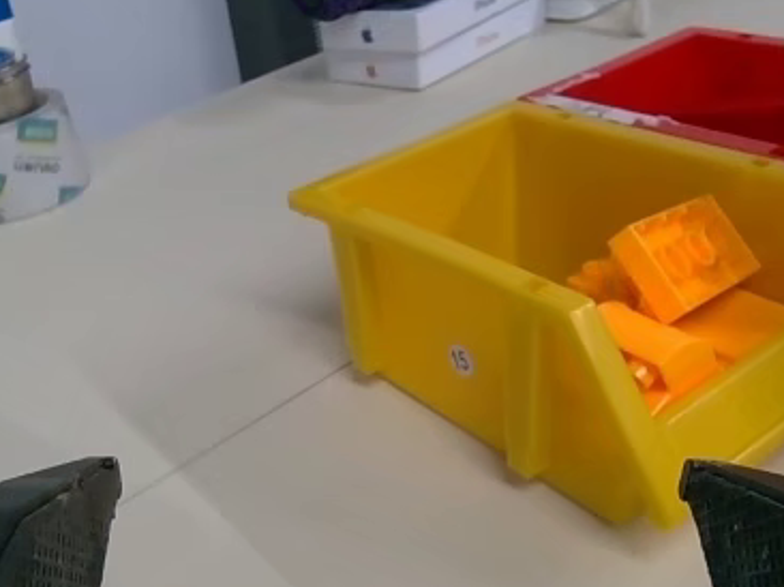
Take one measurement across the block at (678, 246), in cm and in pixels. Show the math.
Actual span ≈ 3.1 cm
Edge pixels: (660, 215), (709, 298)
Apparent span = √((709 - 660)² + (298 - 215)²) = 96 px
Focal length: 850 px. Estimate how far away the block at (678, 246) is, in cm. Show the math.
Distance from the camera = focal length · actual span / apparent span = 850 · 3.1 / 96 = 27.4 cm
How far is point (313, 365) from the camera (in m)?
0.36
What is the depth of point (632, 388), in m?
0.22
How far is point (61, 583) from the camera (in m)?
0.08
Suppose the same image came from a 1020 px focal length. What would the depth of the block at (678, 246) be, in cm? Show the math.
Distance from the camera = focal length · actual span / apparent span = 1020 · 3.1 / 96 = 32.9 cm
